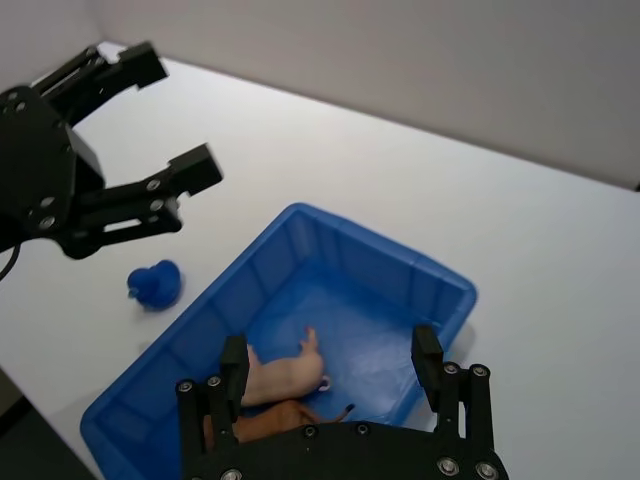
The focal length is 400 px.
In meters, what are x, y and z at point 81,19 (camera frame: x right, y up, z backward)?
(-0.479, 0.447, -0.789)

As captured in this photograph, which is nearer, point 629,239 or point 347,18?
point 629,239

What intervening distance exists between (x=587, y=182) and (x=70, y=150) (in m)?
0.48

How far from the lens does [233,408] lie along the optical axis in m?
0.14

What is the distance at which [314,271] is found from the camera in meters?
0.40

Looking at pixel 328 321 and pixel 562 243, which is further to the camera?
pixel 562 243

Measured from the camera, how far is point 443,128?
1.678 feet

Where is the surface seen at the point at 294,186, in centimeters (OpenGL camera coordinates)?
(-2.9, 6.7, -48.6)

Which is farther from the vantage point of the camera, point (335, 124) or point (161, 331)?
point (335, 124)

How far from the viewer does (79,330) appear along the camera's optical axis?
15.77 inches

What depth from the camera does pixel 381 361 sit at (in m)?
0.33

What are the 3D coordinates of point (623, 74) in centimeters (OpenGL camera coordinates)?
(27.8, 15.2, -35.6)

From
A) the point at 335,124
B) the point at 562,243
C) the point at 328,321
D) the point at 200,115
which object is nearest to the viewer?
the point at 328,321

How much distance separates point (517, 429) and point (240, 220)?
0.34 m

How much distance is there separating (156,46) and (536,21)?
0.68m

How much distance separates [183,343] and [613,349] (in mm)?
347

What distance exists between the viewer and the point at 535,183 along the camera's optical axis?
43.7 cm

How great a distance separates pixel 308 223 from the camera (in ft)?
1.19

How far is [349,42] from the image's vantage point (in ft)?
1.67

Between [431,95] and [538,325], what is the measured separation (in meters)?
0.30

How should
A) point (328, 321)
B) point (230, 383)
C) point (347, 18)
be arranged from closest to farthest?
point (230, 383)
point (328, 321)
point (347, 18)

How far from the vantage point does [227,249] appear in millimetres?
441

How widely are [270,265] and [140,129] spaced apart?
0.39 metres
